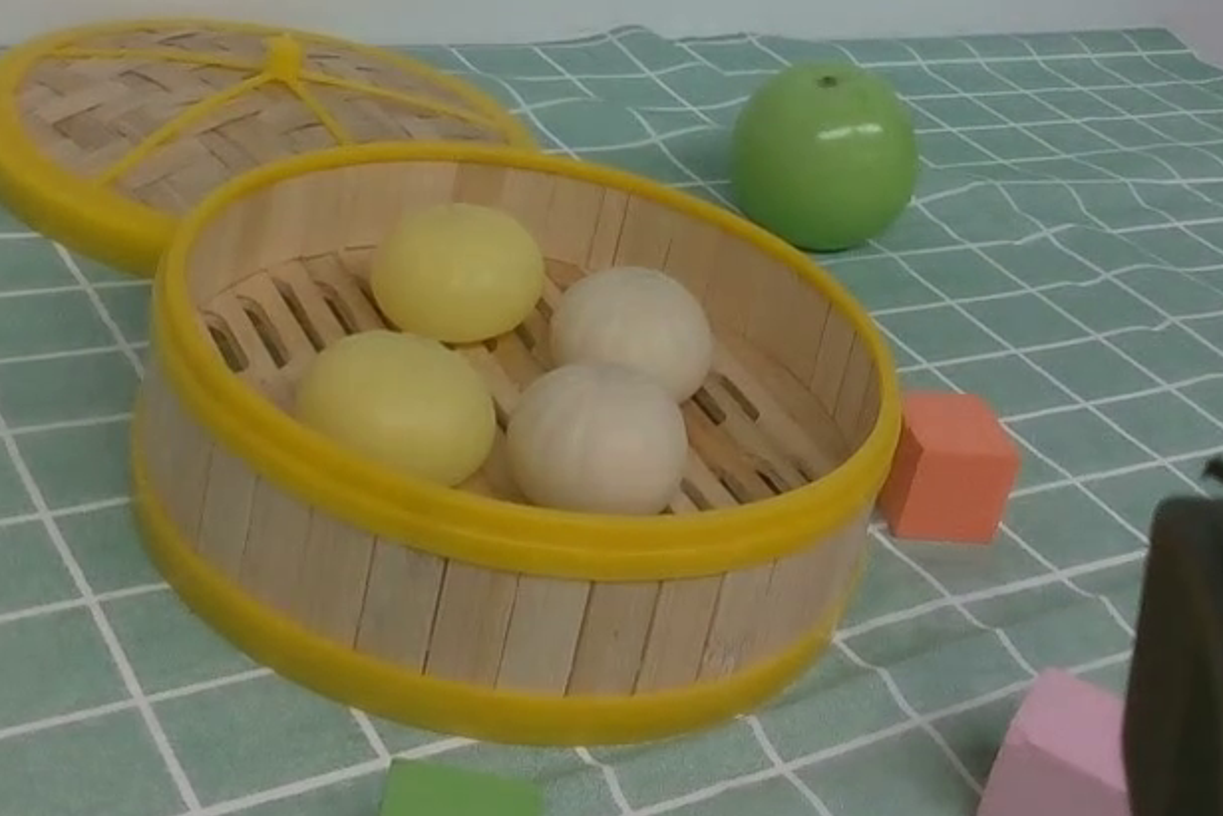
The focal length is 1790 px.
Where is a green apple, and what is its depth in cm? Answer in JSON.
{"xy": [824, 138], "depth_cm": 72.4}
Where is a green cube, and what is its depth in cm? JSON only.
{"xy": [460, 815], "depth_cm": 38.0}
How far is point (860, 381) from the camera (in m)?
0.543
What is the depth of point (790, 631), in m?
0.476
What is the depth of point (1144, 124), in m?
1.029
